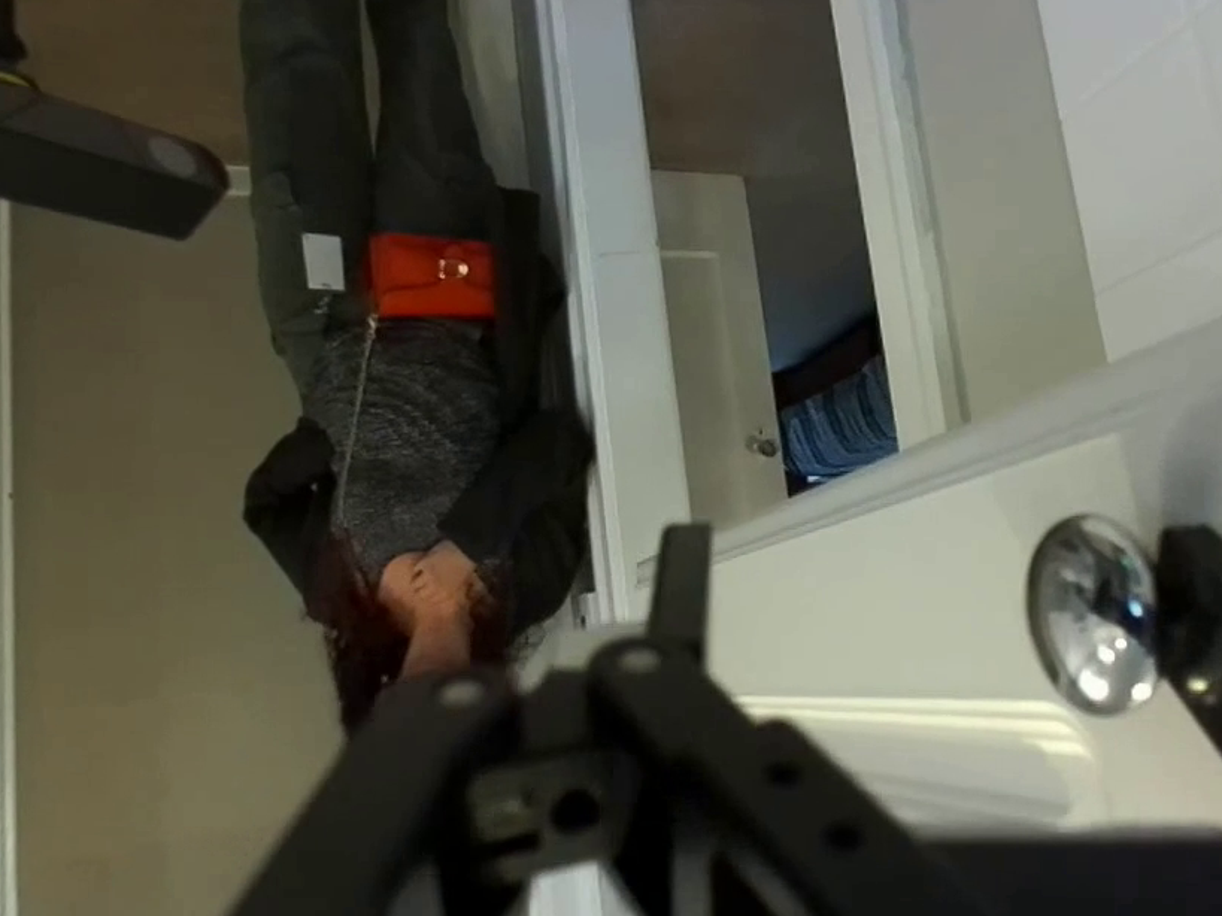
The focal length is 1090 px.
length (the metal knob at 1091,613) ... 0.03 m
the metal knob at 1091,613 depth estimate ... 0.18 m
